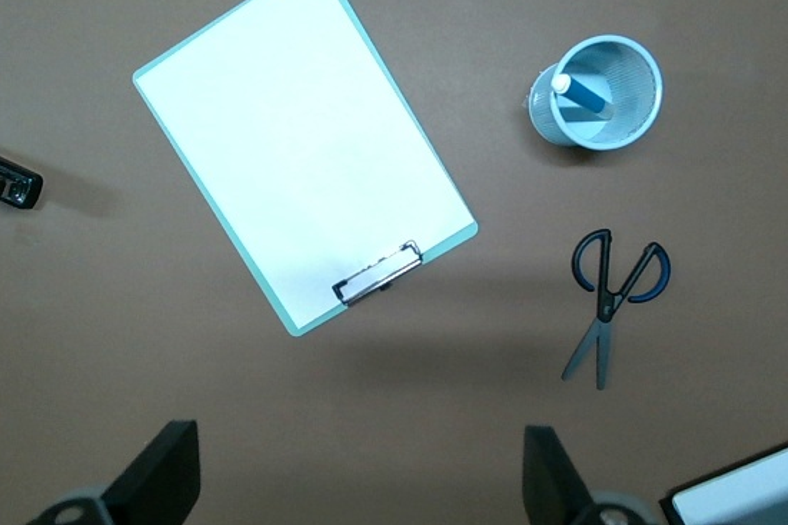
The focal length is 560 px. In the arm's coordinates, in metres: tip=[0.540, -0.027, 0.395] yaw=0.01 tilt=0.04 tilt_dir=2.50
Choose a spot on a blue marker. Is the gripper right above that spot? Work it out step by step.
Blue marker: pixel (581, 96)
Spot straight below the gripper: (401, 262)
Error right in the image ≈ 0.152 m
Error up in the image ≈ 0.148 m
Image right, in the arm's axes = (cos(yaw), sin(yaw)) = (cos(0.01), sin(0.01)) = (1.000, 0.010)
Image up, in the arm's axes = (-sin(yaw), cos(yaw)) = (-0.010, 1.000)
Move = error right · image right + error up · image up = 0.152 · (1.000, 0.010) + 0.148 · (-0.010, 1.000) = (0.151, 0.150) m
Goal = tip + move = (0.540, -0.027) + (0.151, 0.150) = (0.691, 0.123) m
Length of the move = √(0.151² + 0.150²) = 0.213 m
Lined up (within 0.02 m)? 0.213 ≥ 0.02, so no
